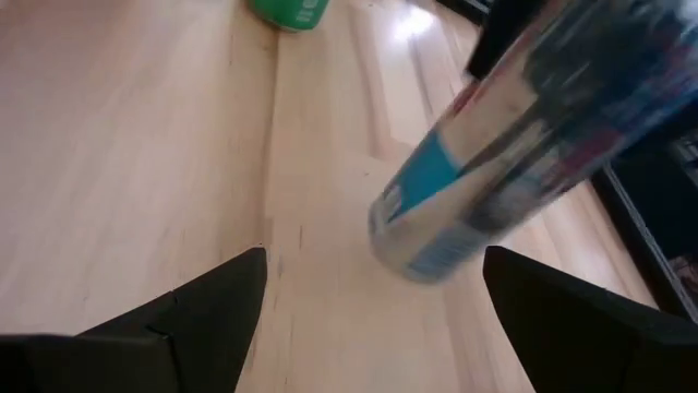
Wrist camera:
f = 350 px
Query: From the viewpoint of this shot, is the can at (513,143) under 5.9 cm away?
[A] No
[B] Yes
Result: A
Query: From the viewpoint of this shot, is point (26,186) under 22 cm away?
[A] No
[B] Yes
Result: B
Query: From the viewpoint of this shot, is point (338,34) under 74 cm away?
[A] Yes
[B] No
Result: A
